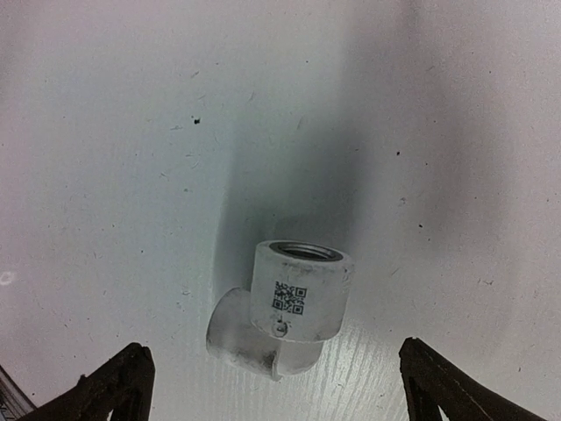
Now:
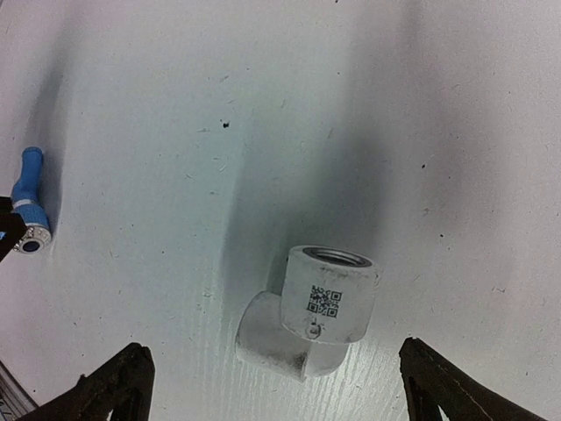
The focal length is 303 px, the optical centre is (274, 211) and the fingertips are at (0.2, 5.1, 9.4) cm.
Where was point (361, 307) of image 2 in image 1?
[329, 303]
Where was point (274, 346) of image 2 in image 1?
[244, 344]
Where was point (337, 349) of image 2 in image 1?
[308, 347]
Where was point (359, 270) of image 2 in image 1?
[325, 265]
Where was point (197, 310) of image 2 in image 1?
[177, 308]
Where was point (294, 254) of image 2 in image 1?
[259, 250]
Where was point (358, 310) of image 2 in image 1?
[326, 306]
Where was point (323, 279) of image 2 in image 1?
[286, 275]
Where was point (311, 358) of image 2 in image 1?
[282, 356]
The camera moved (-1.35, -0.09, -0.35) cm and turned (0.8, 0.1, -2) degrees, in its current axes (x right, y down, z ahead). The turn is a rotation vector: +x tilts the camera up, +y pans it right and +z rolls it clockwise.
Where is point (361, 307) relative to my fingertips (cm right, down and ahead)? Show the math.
Same point in image 1: (329, 303)
Lens distortion: too large to triangulate
Depth by eye ≈ 10.1 cm
Right of the camera ≈ 3.1 cm
Down from the camera ≈ 3.4 cm
From the fingertips = (right, down, depth) - fingertips = (3.1, 3.4, 10.1) - (0.2, 5.1, 9.4) = (2.9, -1.7, 0.7) cm
Between the fingers? maybe
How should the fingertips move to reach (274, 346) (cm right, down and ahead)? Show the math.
Same point in image 1: (244, 344)
Lens distortion: too large to triangulate
Depth by eye ≈ 10.9 cm
Right of the camera ≈ 0.0 cm
Down from the camera ≈ 5.2 cm
From the fingertips = (right, down, depth) - fingertips = (0.0, 5.2, 10.9) - (0.2, 5.1, 9.4) = (-0.2, 0.1, 1.5) cm
Between the fingers? maybe
